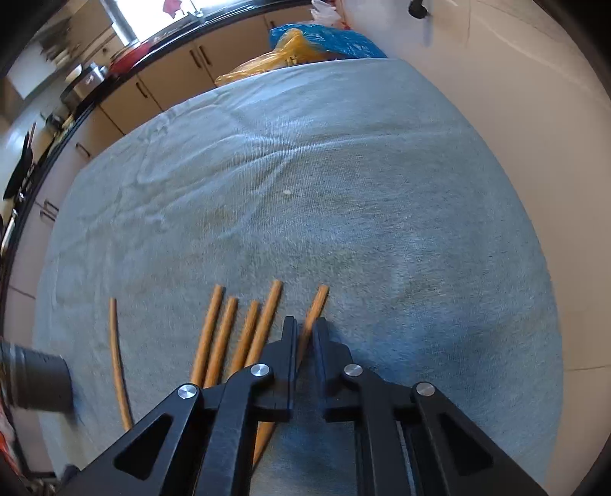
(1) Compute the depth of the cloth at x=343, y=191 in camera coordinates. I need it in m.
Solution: 0.157 m.
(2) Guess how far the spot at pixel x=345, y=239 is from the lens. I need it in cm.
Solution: 14.4 cm.
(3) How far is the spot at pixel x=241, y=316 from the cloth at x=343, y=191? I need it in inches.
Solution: 4.2 in.
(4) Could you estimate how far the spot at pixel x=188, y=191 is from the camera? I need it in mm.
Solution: 189 mm.
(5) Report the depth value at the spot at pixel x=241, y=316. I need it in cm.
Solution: 13.9 cm.
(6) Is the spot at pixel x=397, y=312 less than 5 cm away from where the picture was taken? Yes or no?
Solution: No.
